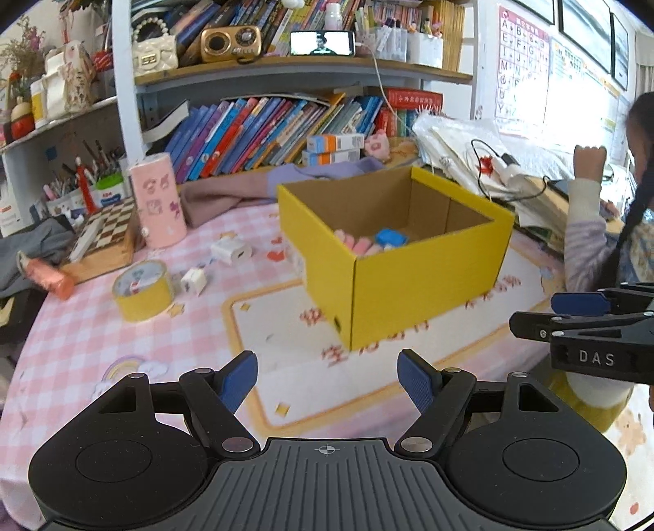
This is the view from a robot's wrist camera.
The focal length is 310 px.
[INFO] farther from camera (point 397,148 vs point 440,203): Point 397,148.
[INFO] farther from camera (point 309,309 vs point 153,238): Point 153,238.
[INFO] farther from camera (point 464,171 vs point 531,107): Point 531,107.
